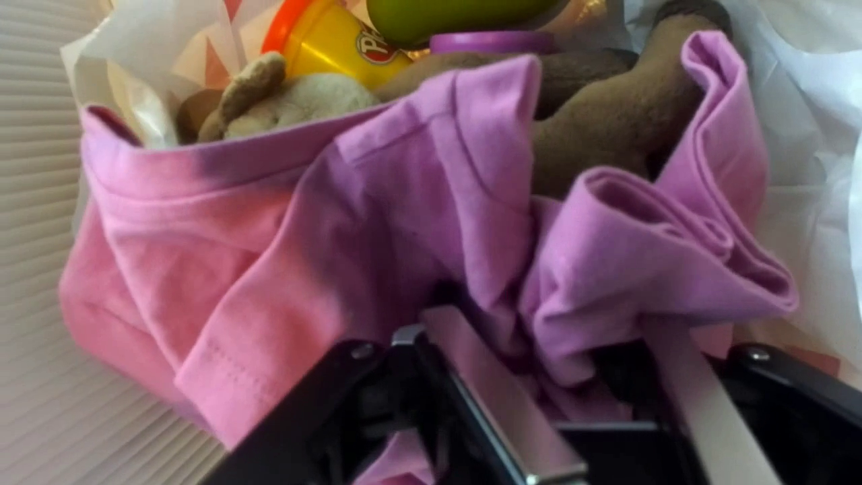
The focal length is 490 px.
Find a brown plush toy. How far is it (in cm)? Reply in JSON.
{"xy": [605, 122], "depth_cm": 13.9}
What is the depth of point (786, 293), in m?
0.104
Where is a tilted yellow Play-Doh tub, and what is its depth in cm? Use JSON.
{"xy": [330, 47], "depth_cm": 19.5}
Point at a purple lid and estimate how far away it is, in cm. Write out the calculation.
Pixel: (491, 42)
Edge pixels: (430, 42), (553, 42)
Apparent span = 553 - 430 = 123 px
Real span ~ 4.6 cm
Distance from the camera = focal length * real span / apparent span = 490 * 4.6 / 123 = 18.3 cm
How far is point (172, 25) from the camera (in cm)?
19.7
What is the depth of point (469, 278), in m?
0.118
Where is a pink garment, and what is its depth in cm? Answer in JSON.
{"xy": [432, 188], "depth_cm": 11.9}
